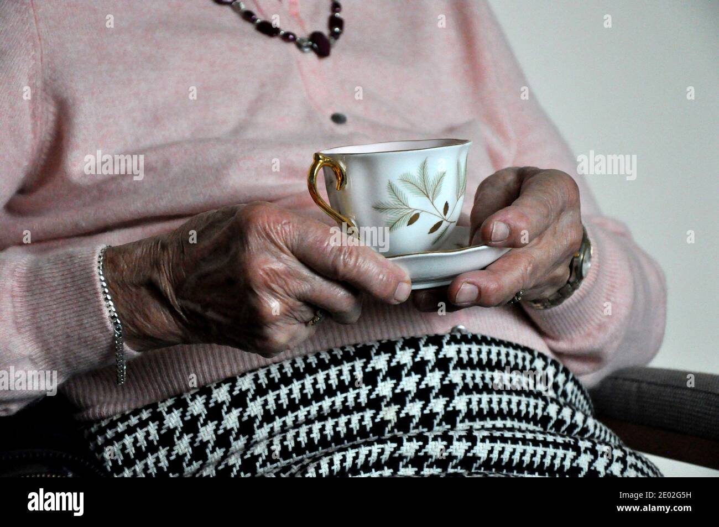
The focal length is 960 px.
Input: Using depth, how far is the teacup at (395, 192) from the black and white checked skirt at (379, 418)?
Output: 0.165 m.
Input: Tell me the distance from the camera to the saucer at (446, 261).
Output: 0.565 m.
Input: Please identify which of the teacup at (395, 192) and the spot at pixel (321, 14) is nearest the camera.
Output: The teacup at (395, 192).
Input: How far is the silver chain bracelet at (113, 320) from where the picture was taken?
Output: 0.639 m.
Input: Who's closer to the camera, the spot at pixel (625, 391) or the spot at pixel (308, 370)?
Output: The spot at pixel (308, 370).
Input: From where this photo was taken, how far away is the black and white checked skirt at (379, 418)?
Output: 0.662 m.
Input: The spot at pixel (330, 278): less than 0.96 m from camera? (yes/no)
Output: Yes.
